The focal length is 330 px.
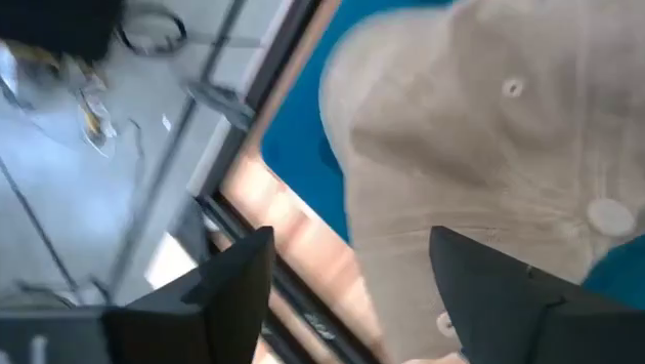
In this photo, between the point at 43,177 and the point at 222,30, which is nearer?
the point at 222,30

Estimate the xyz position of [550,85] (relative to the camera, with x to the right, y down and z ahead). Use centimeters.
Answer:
(9.5, -4.0, 13.7)

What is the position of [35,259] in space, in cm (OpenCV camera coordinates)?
(-238.0, 64.5, 272.2)

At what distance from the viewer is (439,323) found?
0.158 metres

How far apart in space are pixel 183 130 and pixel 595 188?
5.895 feet

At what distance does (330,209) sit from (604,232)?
163mm

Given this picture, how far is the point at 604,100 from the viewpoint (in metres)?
0.133

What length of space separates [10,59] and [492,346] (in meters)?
2.653

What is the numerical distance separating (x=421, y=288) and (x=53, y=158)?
10.046 ft

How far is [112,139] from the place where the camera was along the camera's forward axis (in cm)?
204.4

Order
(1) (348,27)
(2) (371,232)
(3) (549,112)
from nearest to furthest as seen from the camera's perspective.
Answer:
1. (3) (549,112)
2. (2) (371,232)
3. (1) (348,27)

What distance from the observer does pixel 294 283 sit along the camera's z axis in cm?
33.1

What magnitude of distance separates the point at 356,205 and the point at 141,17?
5.817ft

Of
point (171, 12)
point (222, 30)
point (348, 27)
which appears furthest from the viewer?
point (171, 12)

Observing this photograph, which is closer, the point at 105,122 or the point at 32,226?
the point at 105,122

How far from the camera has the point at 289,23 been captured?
317 millimetres

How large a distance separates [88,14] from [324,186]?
85.77 inches

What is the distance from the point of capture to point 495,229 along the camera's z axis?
6.57 inches

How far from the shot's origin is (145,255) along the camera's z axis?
1.964 meters

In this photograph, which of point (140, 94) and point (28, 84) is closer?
point (140, 94)

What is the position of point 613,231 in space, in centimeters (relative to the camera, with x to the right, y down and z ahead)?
(14.5, 2.5, 16.3)

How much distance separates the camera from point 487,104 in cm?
15.0

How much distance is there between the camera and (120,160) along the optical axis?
2.016 m
